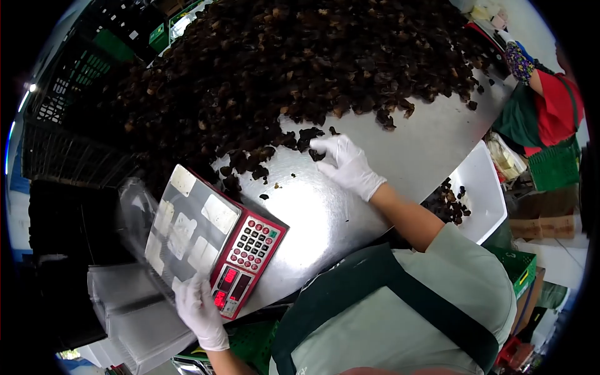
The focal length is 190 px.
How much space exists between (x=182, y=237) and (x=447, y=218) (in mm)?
1137

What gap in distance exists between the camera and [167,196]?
384 mm

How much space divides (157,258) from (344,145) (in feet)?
1.709

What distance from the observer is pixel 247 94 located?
0.436 m

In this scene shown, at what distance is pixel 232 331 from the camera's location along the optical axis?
0.469 meters

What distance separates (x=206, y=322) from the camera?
235mm

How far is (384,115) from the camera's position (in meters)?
0.418

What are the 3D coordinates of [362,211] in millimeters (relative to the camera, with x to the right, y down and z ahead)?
(143, 50, 430)

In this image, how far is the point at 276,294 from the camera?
1.406 feet

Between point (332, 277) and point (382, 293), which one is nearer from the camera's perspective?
point (382, 293)

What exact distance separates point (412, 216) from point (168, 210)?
53.7 cm

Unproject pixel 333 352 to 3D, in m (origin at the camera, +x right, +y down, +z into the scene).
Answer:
(0.038, 0.192, 0.164)

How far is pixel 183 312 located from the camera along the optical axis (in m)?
0.223

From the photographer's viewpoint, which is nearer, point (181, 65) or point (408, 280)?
point (408, 280)

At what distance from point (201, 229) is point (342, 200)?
1.047 ft

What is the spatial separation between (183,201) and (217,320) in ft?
0.867

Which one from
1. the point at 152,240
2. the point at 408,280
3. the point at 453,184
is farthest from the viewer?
the point at 453,184

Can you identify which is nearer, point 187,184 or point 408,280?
point 408,280

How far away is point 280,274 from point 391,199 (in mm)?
307

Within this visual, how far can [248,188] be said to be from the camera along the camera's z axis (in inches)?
18.59

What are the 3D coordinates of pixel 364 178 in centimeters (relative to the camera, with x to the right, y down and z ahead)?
(12.0, -2.1, 34.9)

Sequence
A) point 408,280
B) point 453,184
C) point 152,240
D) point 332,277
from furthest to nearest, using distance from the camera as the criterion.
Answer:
point 453,184 > point 152,240 > point 332,277 > point 408,280

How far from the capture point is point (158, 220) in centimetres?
37.8
